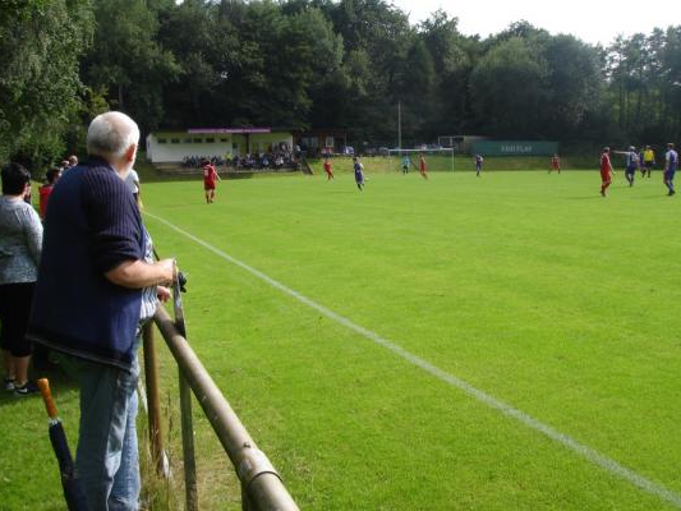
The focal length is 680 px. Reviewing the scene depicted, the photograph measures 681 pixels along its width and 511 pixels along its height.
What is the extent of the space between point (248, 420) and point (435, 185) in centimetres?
3273

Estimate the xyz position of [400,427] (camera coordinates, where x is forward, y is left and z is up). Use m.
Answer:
(5.06, -0.45, -1.29)

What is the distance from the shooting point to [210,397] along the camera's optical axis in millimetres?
2629

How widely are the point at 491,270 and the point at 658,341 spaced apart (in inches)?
163

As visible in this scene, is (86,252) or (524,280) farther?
(524,280)

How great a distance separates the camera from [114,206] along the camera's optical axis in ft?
9.62

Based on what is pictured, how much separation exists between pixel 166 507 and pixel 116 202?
178 cm

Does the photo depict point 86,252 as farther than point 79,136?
No

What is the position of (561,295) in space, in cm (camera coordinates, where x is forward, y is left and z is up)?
(892, -292, -53)

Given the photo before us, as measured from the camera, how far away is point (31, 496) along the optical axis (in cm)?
442

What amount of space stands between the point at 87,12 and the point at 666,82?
6326 cm

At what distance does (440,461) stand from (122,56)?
7634 centimetres

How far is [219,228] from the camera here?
61.2 feet

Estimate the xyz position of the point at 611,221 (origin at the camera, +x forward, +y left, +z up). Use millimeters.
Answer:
(16824, -6763, 845)

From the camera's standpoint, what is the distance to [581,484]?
162 inches

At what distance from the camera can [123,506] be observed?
3.47 meters

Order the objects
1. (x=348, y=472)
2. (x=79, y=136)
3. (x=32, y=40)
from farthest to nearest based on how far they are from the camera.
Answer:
(x=79, y=136), (x=32, y=40), (x=348, y=472)

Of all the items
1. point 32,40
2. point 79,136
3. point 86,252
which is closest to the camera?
point 86,252

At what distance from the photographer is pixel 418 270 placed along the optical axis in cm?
1109

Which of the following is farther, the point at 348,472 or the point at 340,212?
the point at 340,212

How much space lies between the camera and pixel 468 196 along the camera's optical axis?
2787cm

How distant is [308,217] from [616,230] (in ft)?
29.1

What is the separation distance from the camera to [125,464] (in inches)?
137
